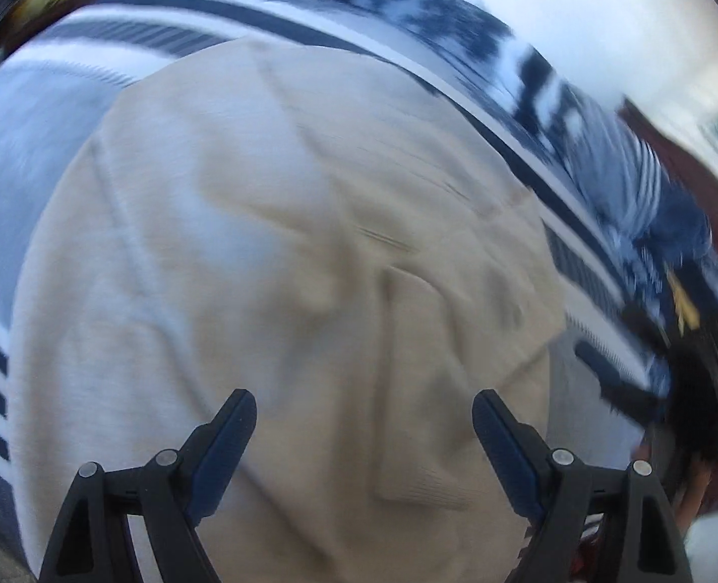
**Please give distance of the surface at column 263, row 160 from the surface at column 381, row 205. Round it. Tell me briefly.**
My estimate is 9 cm.

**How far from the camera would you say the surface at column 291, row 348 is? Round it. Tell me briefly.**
About 17 cm from the camera.

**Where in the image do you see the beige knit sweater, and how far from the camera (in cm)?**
column 279, row 282, 18 cm

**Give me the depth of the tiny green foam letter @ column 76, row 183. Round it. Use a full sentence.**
I'd need a view that shows the tiny green foam letter, and this one doesn't.

